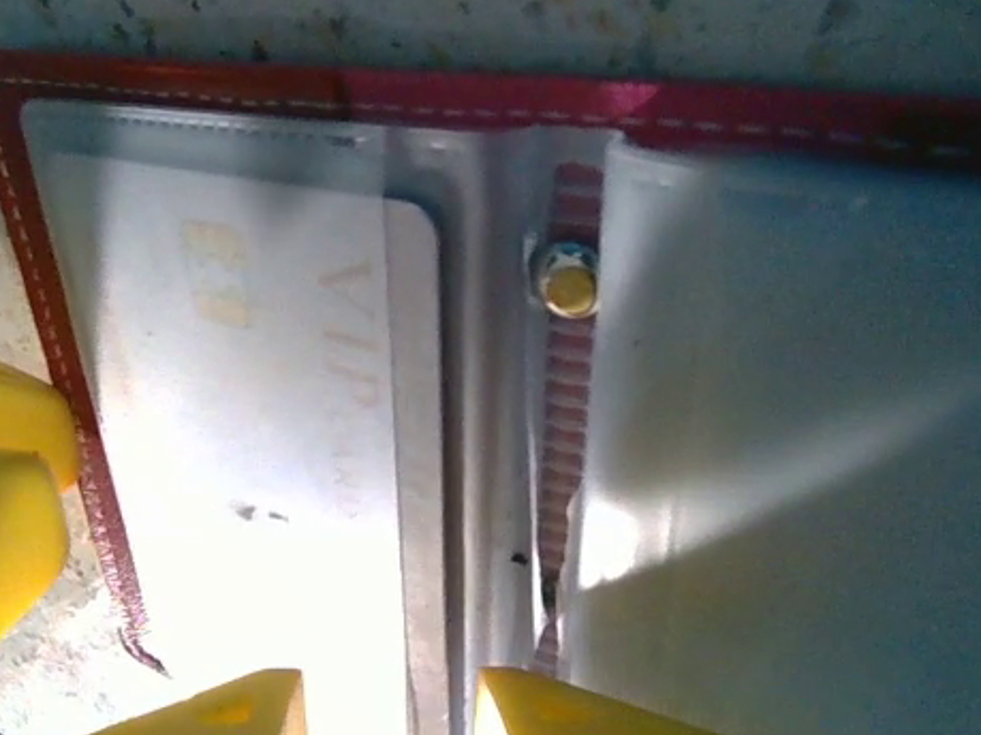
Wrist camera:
On which side, left or right, of the fingers is the credit card near <248, 370>?
Left
gripper pushed 3 cm where it points... still short of the card holder near <334, 92>?
Nope
Calculate the gripper-frame translation, excluding approach, that aligns the gripper with the card holder near <334, 92>.
Left 0.5 cm, up 6.4 cm
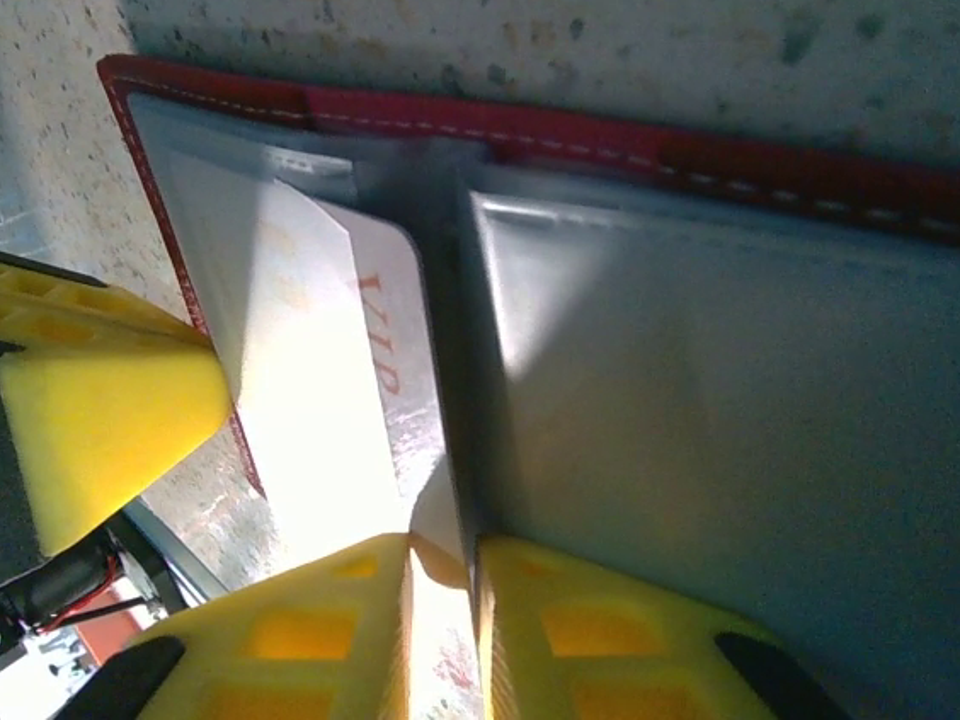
On which side, left or right, of the fingers is the pale credit card near <314, 346>?
Left
gripper pushed 5.2 cm where it points... still short of the pale credit card near <314, 346>?
Nope
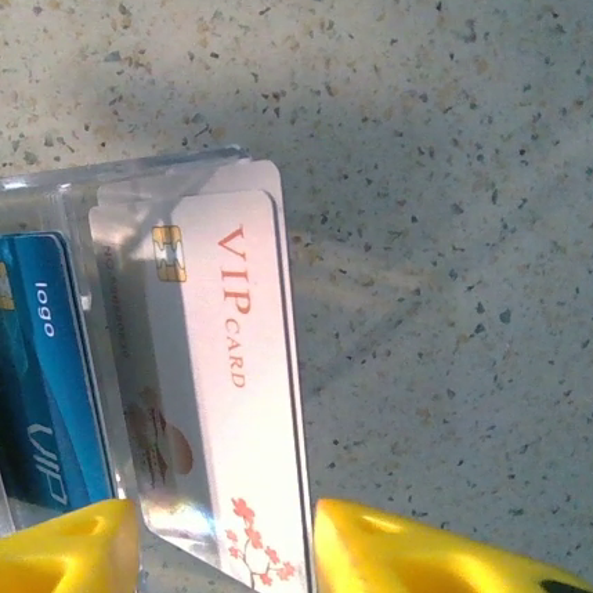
On which side, left or right, of the fingers is the glossy blue card near <36, 375>?
Left
gripper pushed 1 cm where it points... still short of the credit cards near <188, 347>?
Yep
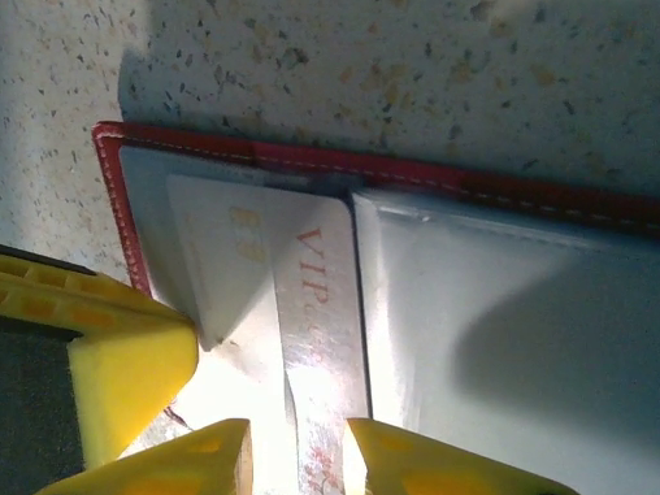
gripper pushed 0.9 cm where it points... still short of the VIP card near <321, 289>?
Yep
